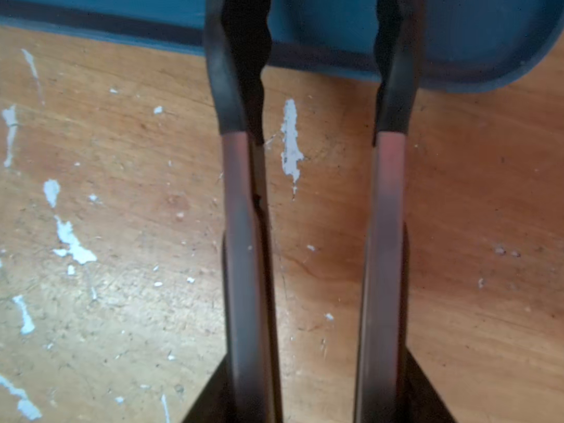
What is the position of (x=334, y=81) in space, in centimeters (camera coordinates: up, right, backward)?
(4.5, 2.0, -12.4)

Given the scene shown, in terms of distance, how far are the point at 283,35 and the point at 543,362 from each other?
6.31 inches

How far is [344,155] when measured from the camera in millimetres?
129

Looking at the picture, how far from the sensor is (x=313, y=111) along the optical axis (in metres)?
0.13

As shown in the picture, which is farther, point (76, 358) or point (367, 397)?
point (76, 358)

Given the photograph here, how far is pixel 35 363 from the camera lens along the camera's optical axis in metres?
0.16

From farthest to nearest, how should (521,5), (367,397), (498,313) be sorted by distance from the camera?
(498,313)
(521,5)
(367,397)

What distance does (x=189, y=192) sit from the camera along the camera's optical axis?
5.39 inches

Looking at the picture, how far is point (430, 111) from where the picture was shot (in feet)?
0.41

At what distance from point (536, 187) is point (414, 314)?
67 millimetres

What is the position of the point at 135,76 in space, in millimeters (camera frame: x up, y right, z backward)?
(47, -53, -129)

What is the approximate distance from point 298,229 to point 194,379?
7.1 centimetres

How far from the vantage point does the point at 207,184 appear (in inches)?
5.34

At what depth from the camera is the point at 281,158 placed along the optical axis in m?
0.13

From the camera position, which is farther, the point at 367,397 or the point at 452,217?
the point at 452,217

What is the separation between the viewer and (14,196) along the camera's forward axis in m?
0.14

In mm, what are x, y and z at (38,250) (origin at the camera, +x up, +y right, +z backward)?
(-12, -91, -146)

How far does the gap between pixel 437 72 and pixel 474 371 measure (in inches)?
4.47

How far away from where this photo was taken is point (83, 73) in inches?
5.13

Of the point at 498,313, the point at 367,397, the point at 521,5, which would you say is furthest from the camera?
the point at 498,313

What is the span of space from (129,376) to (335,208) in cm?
10.3

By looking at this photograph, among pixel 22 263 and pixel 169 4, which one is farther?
pixel 22 263
